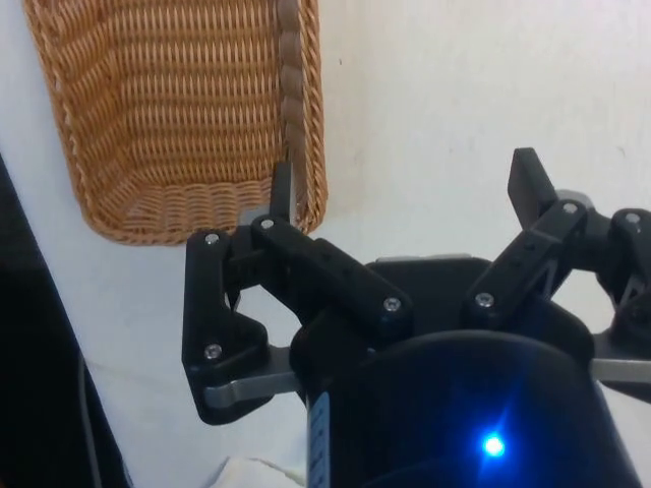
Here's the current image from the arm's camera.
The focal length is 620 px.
what depth is the surface at x=83, y=333 at
Give it in mm. No need to be exact. Answer in a sentence. I'd say 651 millimeters.
Which lies at the greater depth: the surface at x=351, y=308 or the surface at x=336, y=36? Answer in a sentence. The surface at x=336, y=36 is further.
What distance separates the surface at x=158, y=369 from the camera? Give it in mm. No need to be exact. Answer in a sentence. Its depth is about 688 millimeters.
Not the pixel distance, the real one: how far is the surface at x=158, y=369 from the surface at x=583, y=137? Give it in mm. No need to be exact. Tell me briefly. Straight line: 490 millimeters.
Can you tell how far the surface at x=482, y=233 is from the camera? Give it in mm. No need to be exact. Tell me briefly. Somewhere near 587 millimeters.
How far does the camera sit from the surface at x=583, y=137? Give it in mm. No need to be exact. Answer in a sentence. I'd say 528 millimeters.
